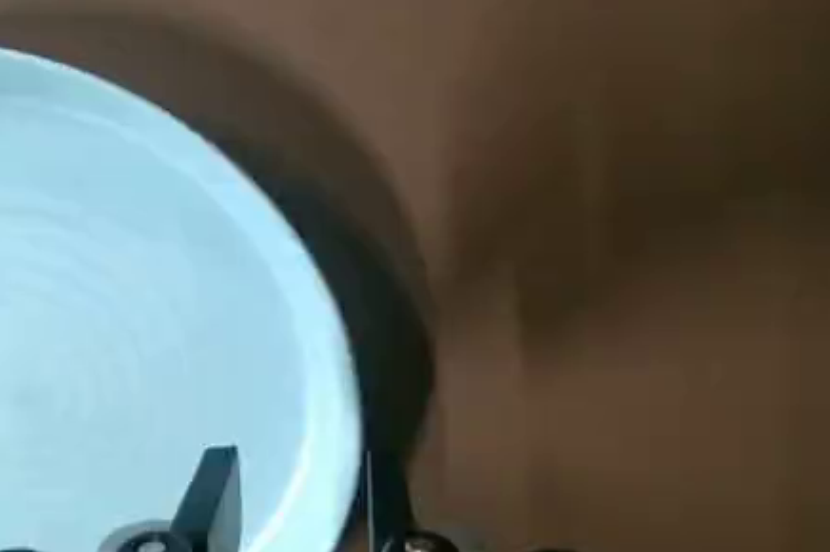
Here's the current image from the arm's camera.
**Question:** Give the lateral move that would center the gripper on the blue plate at pixel (23, 318). Use a full sentence.
**Answer:** Relative to the jaws, the side-to-side position of the blue plate at pixel (23, 318) is 7.6 cm left.

**Question:** How far ahead of your fingertips is the blue plate at pixel (23, 318), counting only the way the gripper faces? Use a full sentence.
**Answer:** Counting only the direction the gripper points, the blue plate at pixel (23, 318) is ahead of the jaw tips by 3.8 cm.

